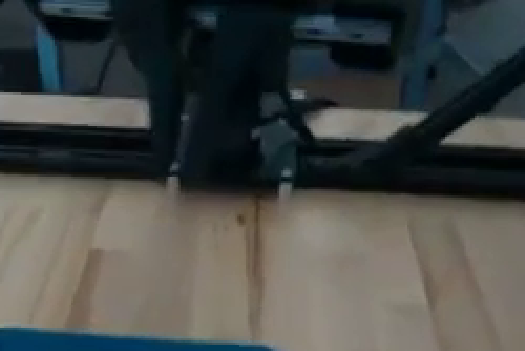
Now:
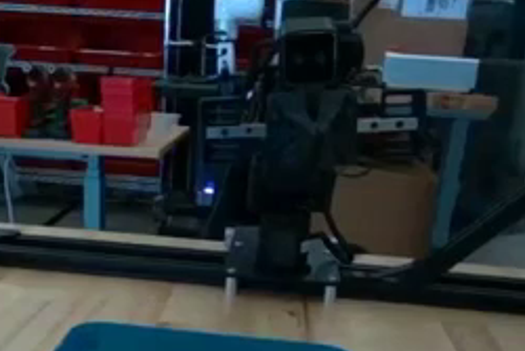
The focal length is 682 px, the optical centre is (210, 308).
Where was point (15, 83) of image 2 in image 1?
out of view
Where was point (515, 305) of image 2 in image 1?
[491, 188]
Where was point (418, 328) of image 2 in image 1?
[380, 234]
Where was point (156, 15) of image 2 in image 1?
out of view
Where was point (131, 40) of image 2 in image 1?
out of view
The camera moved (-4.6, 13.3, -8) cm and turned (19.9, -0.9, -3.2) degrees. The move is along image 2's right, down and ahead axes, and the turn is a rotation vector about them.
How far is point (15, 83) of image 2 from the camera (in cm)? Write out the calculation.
Same point in image 1: out of view, so can't triangulate
Depth by eye ≈ 221.8 cm
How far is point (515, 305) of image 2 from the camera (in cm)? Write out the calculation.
Same point in image 1: (491, 188)
Lens distortion: small
Without the rotation = (491, 188) rotated by (-19.9, 0.9, 3.2) degrees = (504, 444)
Parallax in y = 444 − 305 = 139 px
Pixels from centre = 444 − 308 = 136 px
Depth = (focal length × move down − pixels from centre × move ahead) ÷ parallax = (682 × 13.3 − 136 × (-8)) ÷ 139 = (9070.6 − (-1088)) ÷ 139 = 10158.6 ÷ 139 = 73.1 cm
